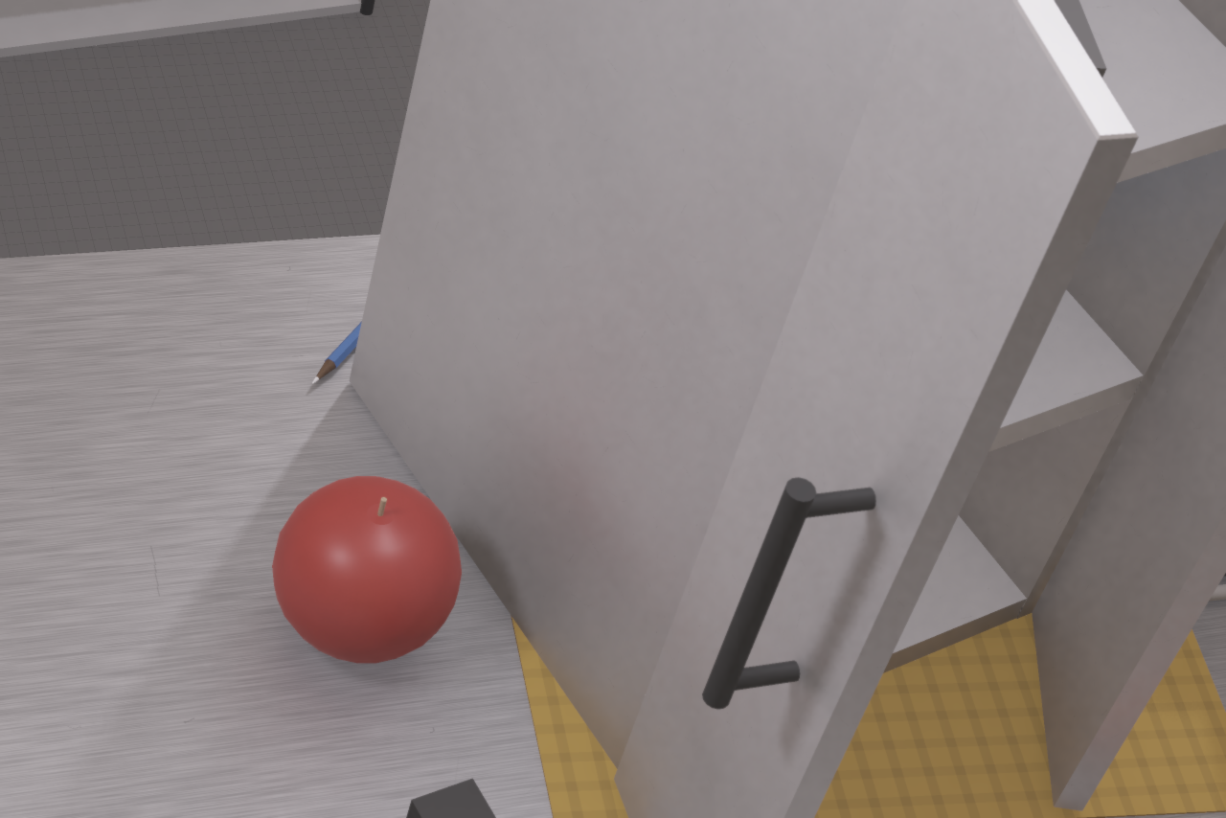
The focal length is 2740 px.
- What's the z-distance of the spot at pixel (1188, 252) from the camera (feet)?
- ~3.8 feet
- What's the z-distance of the spot at pixel (996, 460) from the camera (feet)?
- ~4.3 feet
- What's the z-distance of the spot at pixel (585, 514) from the camera (feet)?
- ~3.9 feet
- What's the z-distance of the spot at pixel (1029, 521) from the camera (feet)?
- ~4.3 feet
- What's the z-distance of the spot at pixel (852, 754) from the camera (feet)?
- ~4.1 feet
- What's the z-distance of the spot at pixel (783, 157) from the camera (feet)?
- ~3.3 feet
- Looking at this photo, what's the depth of the spot at pixel (1107, 388) (feet)?
- ~4.0 feet
- If you stretched a string from the spot at pixel (1188, 252) straight to the spot at pixel (585, 514), how long would it be (feet)?
- ~0.9 feet
